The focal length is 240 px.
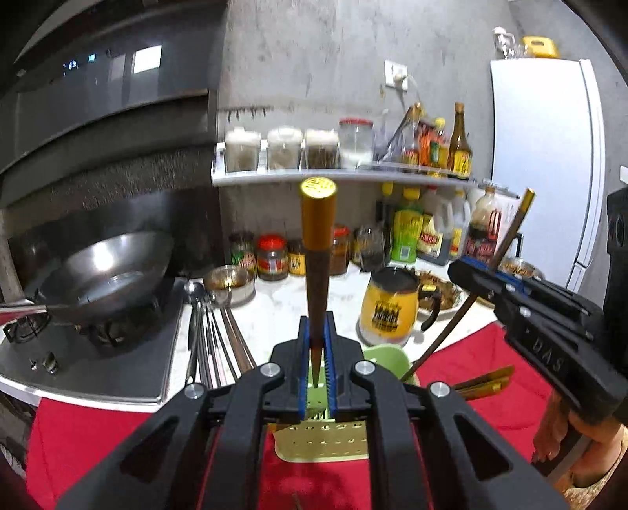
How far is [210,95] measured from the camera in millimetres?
420

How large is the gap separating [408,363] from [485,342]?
1.074 ft

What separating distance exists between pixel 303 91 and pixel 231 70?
0.200m

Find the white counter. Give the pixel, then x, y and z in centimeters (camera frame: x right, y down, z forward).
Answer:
(275, 314), at (-8.3, 10.8, 51.4)

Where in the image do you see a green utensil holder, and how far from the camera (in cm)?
(326, 443), 19.8 cm

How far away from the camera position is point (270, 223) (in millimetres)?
647

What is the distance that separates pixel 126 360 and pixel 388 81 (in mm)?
964

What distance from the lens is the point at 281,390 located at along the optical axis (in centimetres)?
7.0

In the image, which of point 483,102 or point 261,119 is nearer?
point 261,119

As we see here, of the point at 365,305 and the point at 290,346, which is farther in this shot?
the point at 365,305

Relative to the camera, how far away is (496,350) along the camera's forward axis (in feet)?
1.205

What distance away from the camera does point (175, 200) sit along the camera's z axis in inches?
21.06

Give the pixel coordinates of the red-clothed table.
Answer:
(98,432)

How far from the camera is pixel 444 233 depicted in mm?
701

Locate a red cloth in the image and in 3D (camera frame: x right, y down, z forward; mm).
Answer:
[494, 416], at (282, 237, 240)

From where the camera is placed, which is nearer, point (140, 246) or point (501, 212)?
point (140, 246)

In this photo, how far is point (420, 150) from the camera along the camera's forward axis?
1.978 feet

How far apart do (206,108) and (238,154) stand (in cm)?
16.5

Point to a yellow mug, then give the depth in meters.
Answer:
(387, 310), 0.370 meters

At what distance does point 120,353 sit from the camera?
1.095ft

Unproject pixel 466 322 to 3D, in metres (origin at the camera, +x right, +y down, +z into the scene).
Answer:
(0.353, 0.134, 0.470)

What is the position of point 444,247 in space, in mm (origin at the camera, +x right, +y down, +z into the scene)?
(433, -56, 720)
